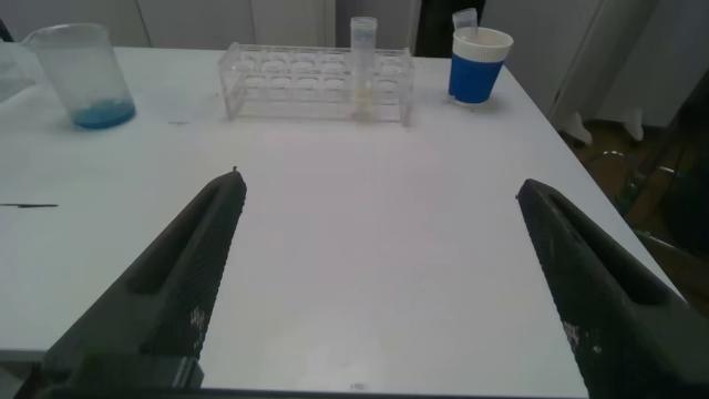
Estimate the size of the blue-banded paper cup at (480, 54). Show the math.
Real size: about 10.4 cm
Edges: (477, 103), (483, 28)
Size in the image = sqrt((483 - 477)^2 + (103 - 28)^2) = 75 px
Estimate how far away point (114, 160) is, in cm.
40.2
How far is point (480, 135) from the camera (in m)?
0.46
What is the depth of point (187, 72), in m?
0.58
